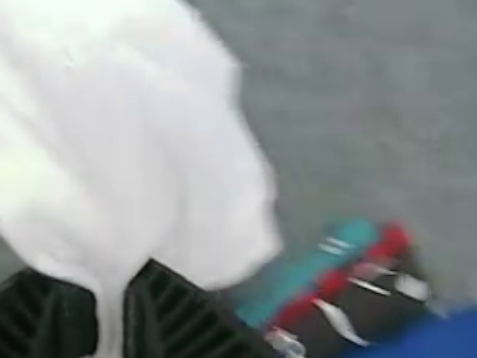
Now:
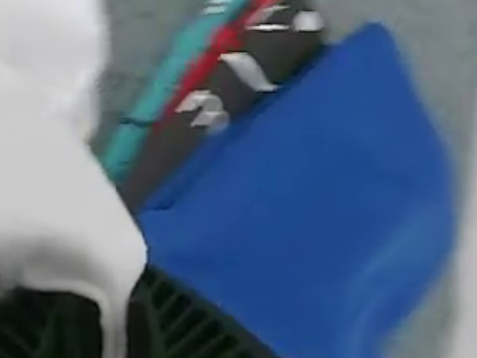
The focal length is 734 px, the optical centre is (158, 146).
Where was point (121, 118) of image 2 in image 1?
hidden
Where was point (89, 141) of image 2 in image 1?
hidden
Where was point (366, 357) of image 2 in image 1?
out of view
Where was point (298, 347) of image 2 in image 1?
out of view
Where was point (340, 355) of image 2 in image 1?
out of view
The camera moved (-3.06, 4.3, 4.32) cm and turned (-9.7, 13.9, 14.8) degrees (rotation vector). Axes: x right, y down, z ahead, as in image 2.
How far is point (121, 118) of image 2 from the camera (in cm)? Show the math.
Match in image 1: hidden, so can't triangulate
Depth by eye ≈ 33.4 cm
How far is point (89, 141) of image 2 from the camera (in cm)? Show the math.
Match in image 1: hidden, so can't triangulate
Depth by eye ≈ 32.4 cm
